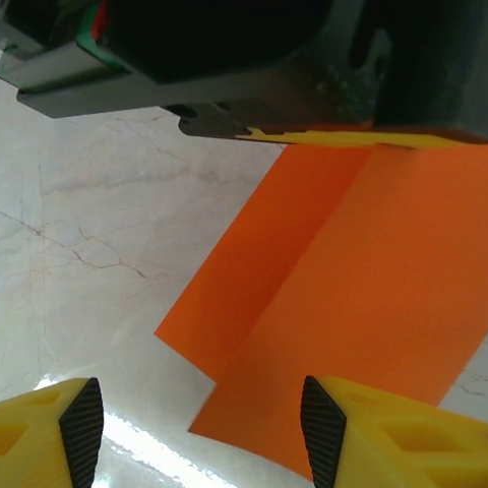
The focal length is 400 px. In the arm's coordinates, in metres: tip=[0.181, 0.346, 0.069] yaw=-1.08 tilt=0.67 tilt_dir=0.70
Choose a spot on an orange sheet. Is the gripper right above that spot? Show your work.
Orange sheet: pixel (253, 258)
Spot straight below the gripper: (227, 369)
Gap right in the image: about 0.011 m
Gap up in the image: about 0.042 m
Image right, in the arm's axes = (cos(yaw), sin(yaw)) = (cos(-1.08), sin(-1.08)) = (0.471, -0.882)
Image up, in the arm's axes = (-sin(yaw), cos(yaw)) = (0.882, 0.471)
Move = gap right * image right + gap up * image up = 0.011 * (0.471, -0.882) + 0.042 * (0.882, 0.471) = (0.042, 0.010) m
Target = tip + move = (0.181, 0.346) + (0.042, 0.010) = (0.223, 0.356) m
Distance to move = sqrt(0.042^2 + 0.010^2) = 0.043 m
Lined up (within 0.02 m)? 0.043 >= 0.02, so no
